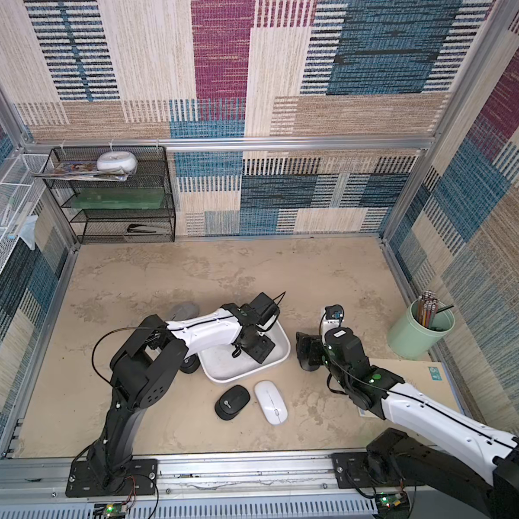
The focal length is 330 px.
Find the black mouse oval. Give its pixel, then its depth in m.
(231, 402), 0.835 m
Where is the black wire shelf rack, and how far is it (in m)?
(115, 191), 1.093 m
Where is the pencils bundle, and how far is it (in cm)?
(428, 307), 83.0 cm
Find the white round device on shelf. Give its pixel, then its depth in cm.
(112, 161), 90.3 cm
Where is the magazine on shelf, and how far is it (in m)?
(81, 169), 0.936 m
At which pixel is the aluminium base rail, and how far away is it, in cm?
(341, 485), 73.0 cm
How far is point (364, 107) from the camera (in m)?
0.902
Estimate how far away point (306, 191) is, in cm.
112.5
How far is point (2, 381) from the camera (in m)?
0.858
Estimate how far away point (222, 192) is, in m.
1.125
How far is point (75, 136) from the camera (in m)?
0.946
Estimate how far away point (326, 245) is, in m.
1.210
